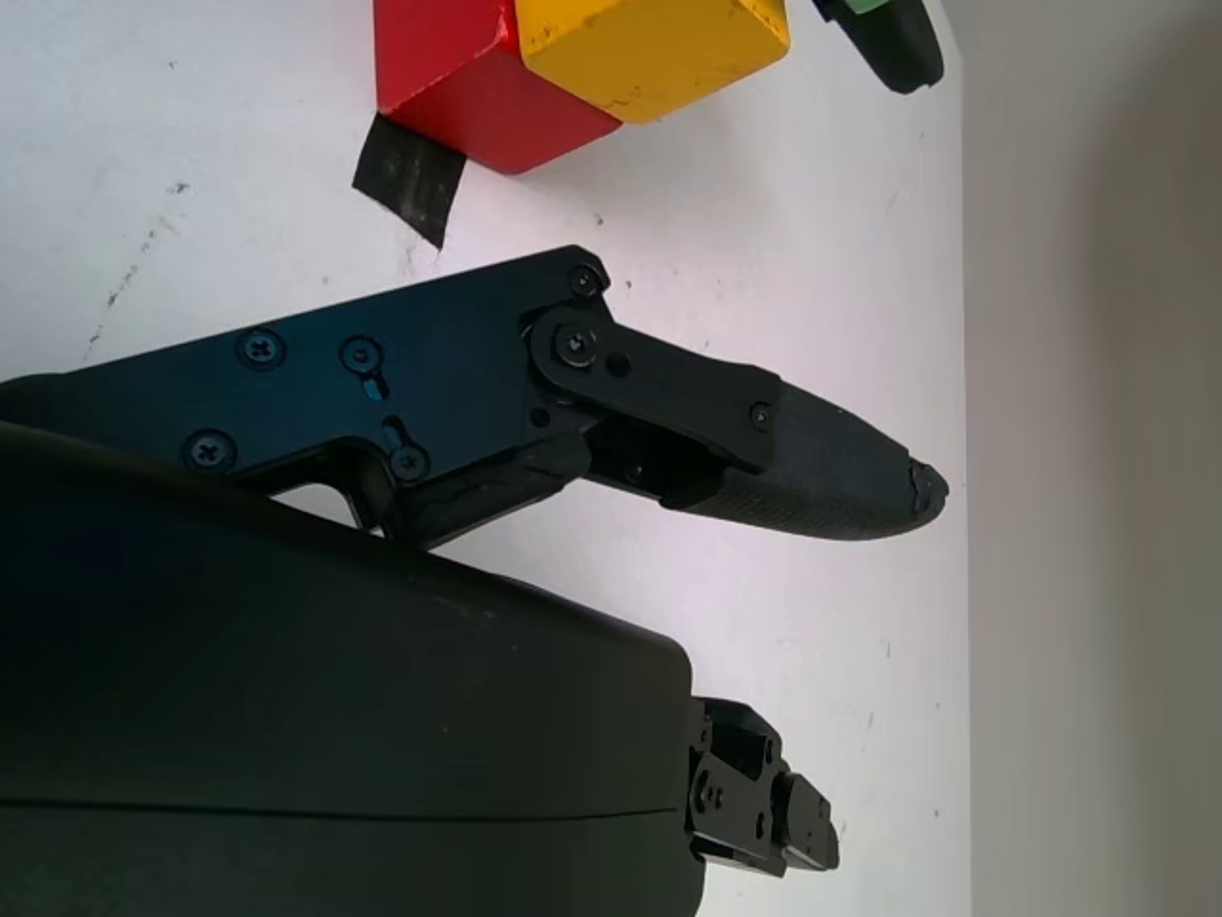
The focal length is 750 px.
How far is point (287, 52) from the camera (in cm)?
17.7
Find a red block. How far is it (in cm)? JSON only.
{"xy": [447, 77], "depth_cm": 17.9}
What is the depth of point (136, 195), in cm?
14.7
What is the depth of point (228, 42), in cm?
16.5
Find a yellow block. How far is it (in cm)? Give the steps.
Position in the image: (650, 50)
Opposite edges: (524, 62), (774, 62)
Size in the image = 774 - 524 = 250 px
Real size: about 5.9 cm
Distance = focal length * real size / size in the image = 750 * 5.9 / 250 = 17.7 cm
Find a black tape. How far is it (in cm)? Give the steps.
Position in the image: (403, 176)
Opposite edges: (359, 157), (452, 202)
Size in the image = sqrt((452 - 359)^2 + (202 - 157)^2) = 103 px
Real size: about 2.9 cm
Distance = focal length * real size / size in the image = 750 * 2.9 / 103 = 21.1 cm
